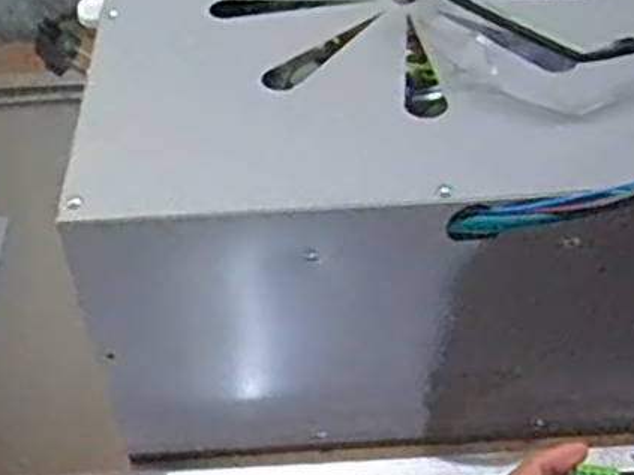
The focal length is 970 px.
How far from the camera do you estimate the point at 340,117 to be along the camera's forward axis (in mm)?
574

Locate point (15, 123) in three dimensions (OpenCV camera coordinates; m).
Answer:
(-0.296, -0.112, 0.950)

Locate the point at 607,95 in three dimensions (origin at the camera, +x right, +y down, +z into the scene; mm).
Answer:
(165, -81, 548)

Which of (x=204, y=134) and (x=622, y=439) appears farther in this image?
(x=622, y=439)

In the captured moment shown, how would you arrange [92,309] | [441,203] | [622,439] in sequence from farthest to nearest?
[622,439] > [92,309] > [441,203]

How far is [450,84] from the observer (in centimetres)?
57.4

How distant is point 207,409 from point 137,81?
0.211 metres

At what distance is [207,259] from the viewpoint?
0.521 m

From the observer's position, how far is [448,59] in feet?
1.921

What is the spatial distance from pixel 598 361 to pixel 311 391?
19.0 cm

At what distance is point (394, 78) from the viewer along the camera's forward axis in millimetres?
613

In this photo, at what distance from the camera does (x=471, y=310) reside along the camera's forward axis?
0.573 metres

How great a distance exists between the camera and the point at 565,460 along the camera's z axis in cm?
48.2

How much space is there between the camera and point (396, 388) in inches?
24.17

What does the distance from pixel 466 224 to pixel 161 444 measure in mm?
263

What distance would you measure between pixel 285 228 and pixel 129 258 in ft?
0.284

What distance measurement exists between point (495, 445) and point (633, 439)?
0.089 m

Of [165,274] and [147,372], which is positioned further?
[147,372]

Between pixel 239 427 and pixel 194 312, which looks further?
pixel 239 427

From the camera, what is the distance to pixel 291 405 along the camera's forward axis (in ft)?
2.026

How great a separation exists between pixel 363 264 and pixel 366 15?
0.633ft

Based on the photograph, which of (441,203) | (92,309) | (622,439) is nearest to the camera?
(441,203)

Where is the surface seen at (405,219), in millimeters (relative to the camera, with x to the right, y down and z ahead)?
(46, -9, 505)
